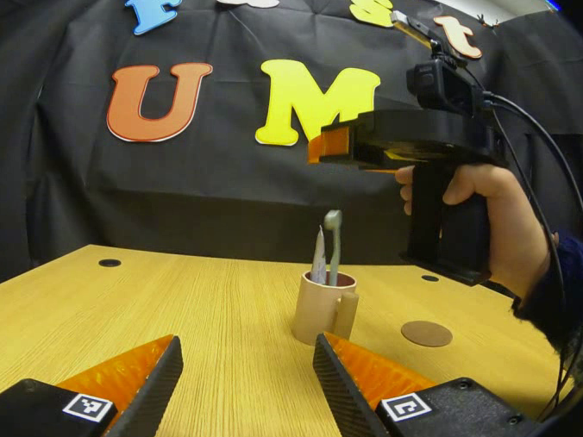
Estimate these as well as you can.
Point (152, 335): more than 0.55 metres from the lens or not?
No
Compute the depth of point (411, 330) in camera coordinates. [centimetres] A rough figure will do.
Roughly 37 centimetres
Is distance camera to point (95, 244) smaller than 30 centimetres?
No
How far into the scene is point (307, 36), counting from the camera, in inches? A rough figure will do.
Roughly 27 inches
